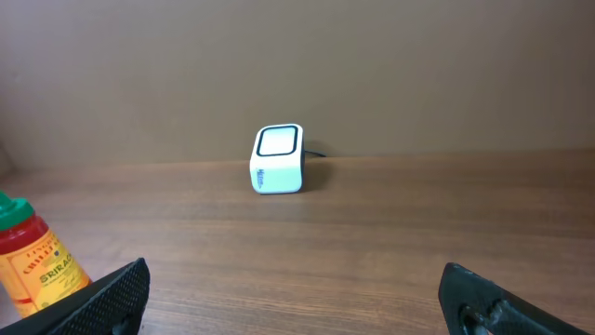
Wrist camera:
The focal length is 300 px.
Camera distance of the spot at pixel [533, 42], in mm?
475 millimetres
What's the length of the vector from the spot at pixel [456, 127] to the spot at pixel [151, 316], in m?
0.566 metres
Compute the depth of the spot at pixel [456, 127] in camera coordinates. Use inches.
22.0 inches
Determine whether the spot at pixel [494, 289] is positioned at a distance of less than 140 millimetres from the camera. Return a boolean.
true
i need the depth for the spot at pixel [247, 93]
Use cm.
62.1 centimetres
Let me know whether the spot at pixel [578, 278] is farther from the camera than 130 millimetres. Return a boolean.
true
